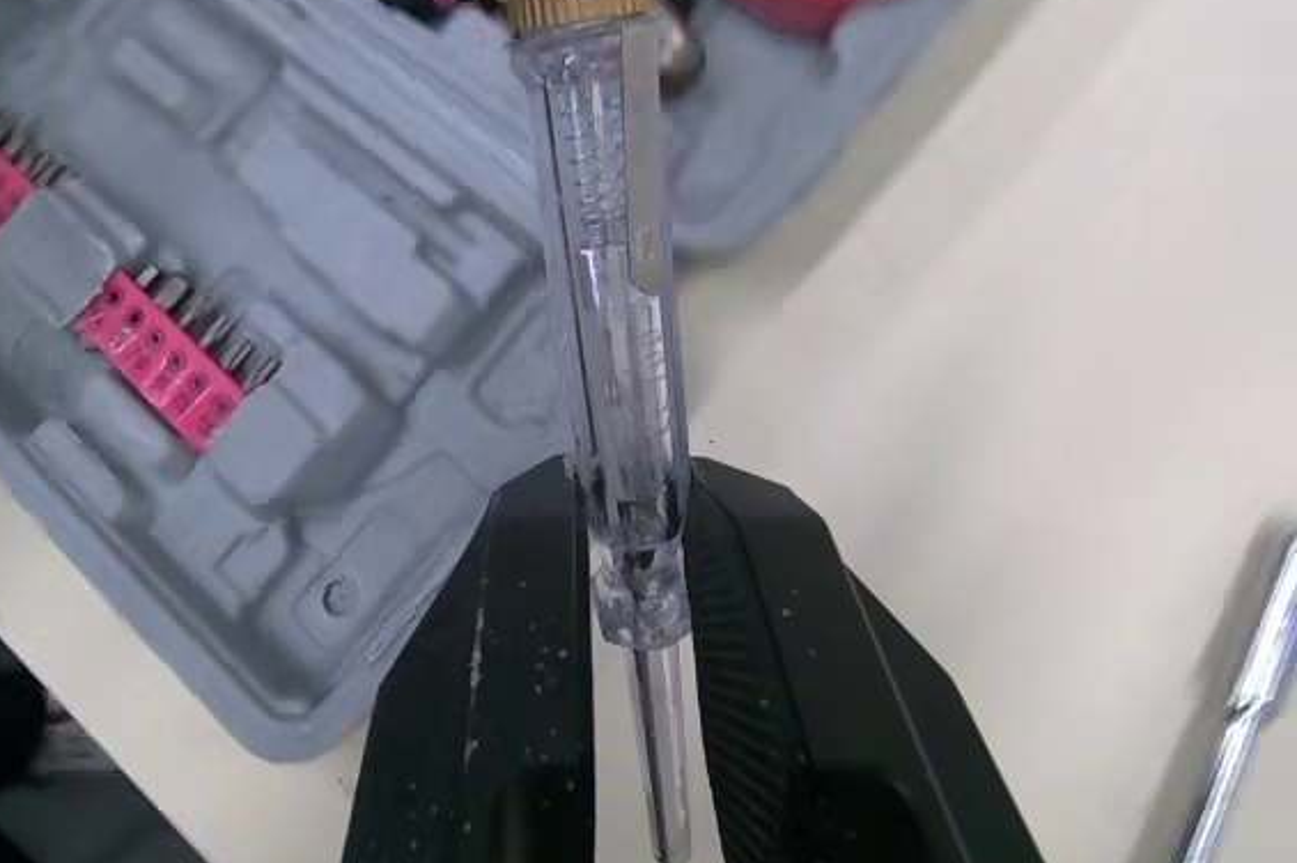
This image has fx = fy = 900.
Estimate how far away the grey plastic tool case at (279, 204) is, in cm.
19.6
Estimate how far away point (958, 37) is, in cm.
18.1
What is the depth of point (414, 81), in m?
0.19
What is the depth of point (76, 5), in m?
0.22
